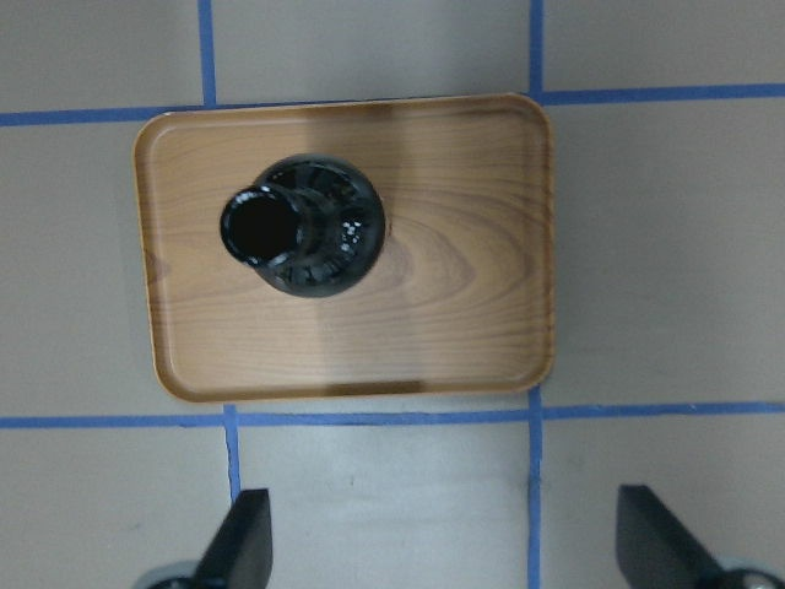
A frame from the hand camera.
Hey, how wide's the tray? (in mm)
219 mm
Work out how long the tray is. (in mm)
309 mm
